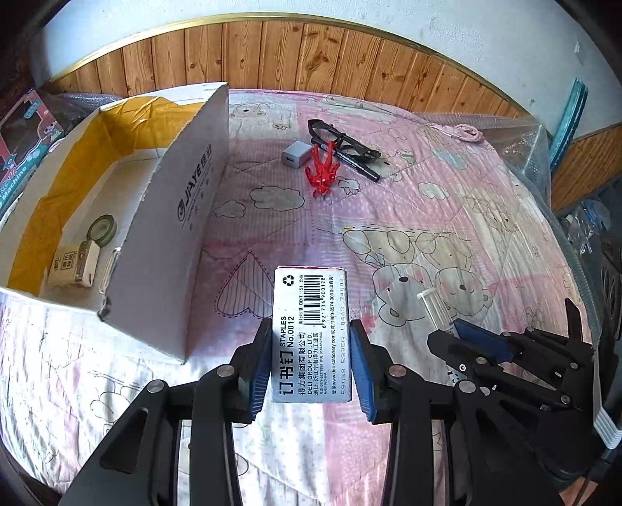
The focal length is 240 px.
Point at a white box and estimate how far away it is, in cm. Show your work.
Pixel: (310, 317)
Opposite edges: (273, 334), (348, 334)
Size in the image = 348 - 273 = 75 px
True size: about 3.7 cm
Depth = focal length * true size / size in the image = 240 * 3.7 / 75 = 11.8 cm
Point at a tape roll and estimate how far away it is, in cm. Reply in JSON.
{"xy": [107, 232], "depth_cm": 21.5}
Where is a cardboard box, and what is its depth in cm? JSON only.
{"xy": [145, 160], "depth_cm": 30.3}
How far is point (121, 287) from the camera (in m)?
0.088
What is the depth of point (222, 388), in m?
0.070
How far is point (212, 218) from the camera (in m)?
0.256
